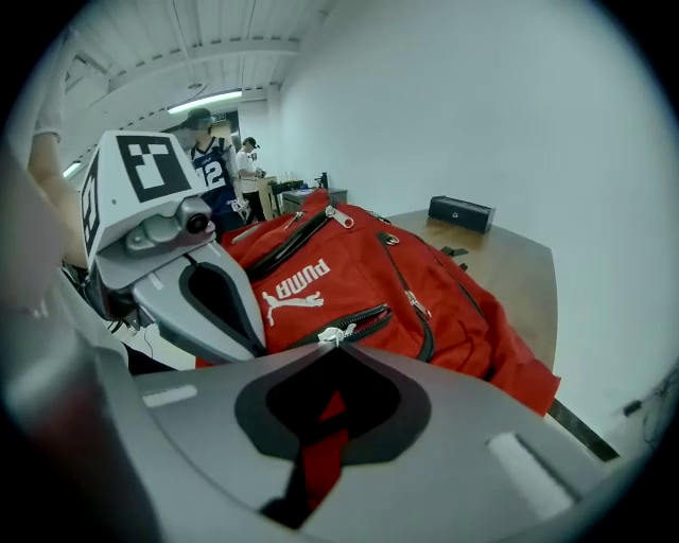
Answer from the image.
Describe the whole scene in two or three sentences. A red Puma backpack lies on a table, with grey gripper parts in front of it and another device carrying black-and-white square markers to the left. A black box-shaped object sits farther back on the table beside a plain pale wall. In the background, people stand in a room with a white ceiling and strip lights.
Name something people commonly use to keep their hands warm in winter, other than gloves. Mittens
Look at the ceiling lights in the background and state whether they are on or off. The ceiling lights are on.
What's the distance from my viewpoint to the black zip at (365,322) in mm? Leave out the unit. 141
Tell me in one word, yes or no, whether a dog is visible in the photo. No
